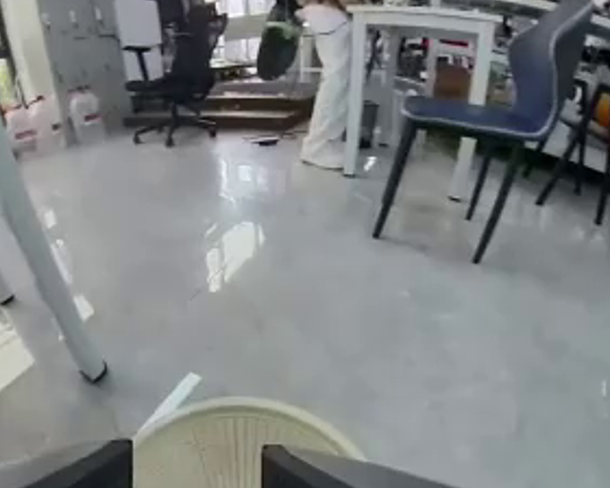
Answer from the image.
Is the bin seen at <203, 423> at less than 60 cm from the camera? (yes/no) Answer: yes
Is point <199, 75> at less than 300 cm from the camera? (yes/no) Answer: yes
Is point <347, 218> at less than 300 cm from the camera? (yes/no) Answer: yes
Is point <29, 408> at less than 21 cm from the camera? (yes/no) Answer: no
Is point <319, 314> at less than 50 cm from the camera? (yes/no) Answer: no
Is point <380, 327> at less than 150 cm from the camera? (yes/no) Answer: yes
